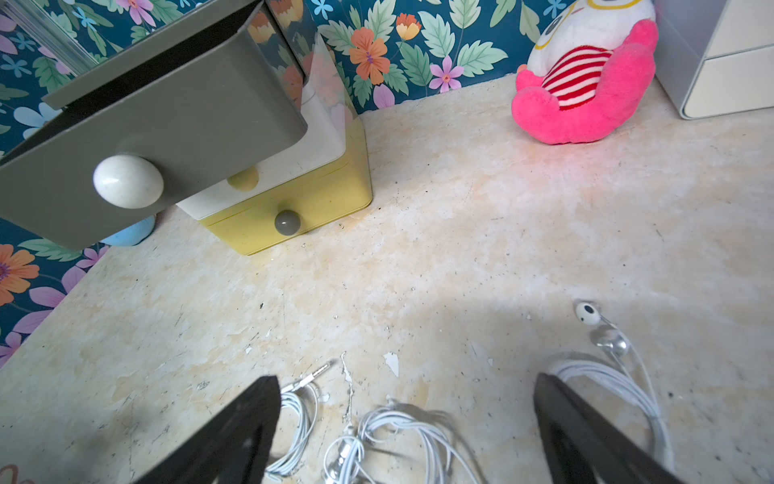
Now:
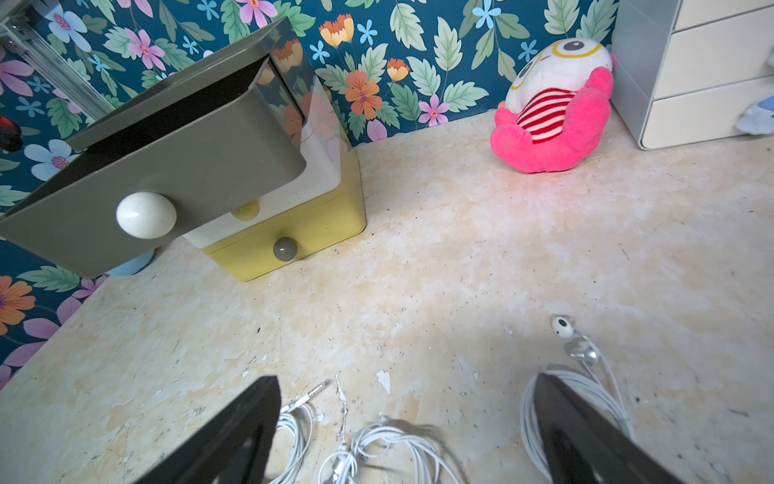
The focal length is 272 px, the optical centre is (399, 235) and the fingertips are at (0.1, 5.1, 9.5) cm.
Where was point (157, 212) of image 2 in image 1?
[140, 178]
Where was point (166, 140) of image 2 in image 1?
[144, 92]
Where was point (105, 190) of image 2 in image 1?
[80, 152]
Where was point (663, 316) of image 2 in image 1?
[702, 304]
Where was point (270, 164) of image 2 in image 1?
[266, 126]
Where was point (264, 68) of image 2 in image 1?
[257, 14]
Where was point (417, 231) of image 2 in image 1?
[428, 206]
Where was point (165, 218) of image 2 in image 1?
[150, 186]
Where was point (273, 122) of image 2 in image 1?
[268, 77]
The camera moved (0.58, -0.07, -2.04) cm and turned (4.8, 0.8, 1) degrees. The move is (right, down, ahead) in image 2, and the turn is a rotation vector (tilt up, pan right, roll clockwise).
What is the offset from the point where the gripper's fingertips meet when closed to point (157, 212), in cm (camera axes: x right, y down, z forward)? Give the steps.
Same point in image 1: (140, 178)
Lens distortion: small
With the camera's turn undone = (140, 178) rotated by (-4.8, -0.8, -1) degrees = (135, 205)
Disparity in x = 135 - 157 = -22 px
Pixels from centre = 135 - 399 = -264 px
Depth = (focal length · move right - pixels from centre · move ahead) / disparity = (272 · 0.58 - (-264) · (-2.04)) / (-22) = (157.76 - 538.56) / (-22) = -380.8 / (-22) = 17.3 cm
Right of the camera = (x - centre x) · depth / focal length = (157 - 399) · 17.3 / 272 = -15.4 cm
Down from the camera = (y - centre y) · depth / focal length = (212 - 235) · 17.3 / 272 = -1.5 cm
Offset = (right, down, depth) - fingertips = (-15.4, -1.5, 17.3) - (0.1, 5.1, 9.5) = (-15.5, -6.6, 7.8) cm
Between the fingers? no
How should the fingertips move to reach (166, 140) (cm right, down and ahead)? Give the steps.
Same point in image 1: (144, 92)
Lens distortion: small
With the camera's turn undone = (144, 92) rotated by (-4.8, -0.8, -1) degrees = (145, 123)
Disparity in x = 145 - 166 = -21 px
Pixels from centre = 145 - 399 = -254 px
Depth = (focal length · move right - pixels from centre · move ahead) / disparity = (272 · 0.58 - (-254) · (-2.04)) / (-21) = (157.76 - 518.16) / (-21) = -360.4 / (-21) = 17.2 cm
Right of the camera ≈ -14.9 cm
Down from the camera ≈ -5.6 cm
Offset = (right, down, depth) - fingertips = (-14.9, -5.6, 17.2) - (0.1, 5.1, 9.5) = (-15.0, -10.7, 7.7) cm
Between the fingers? no
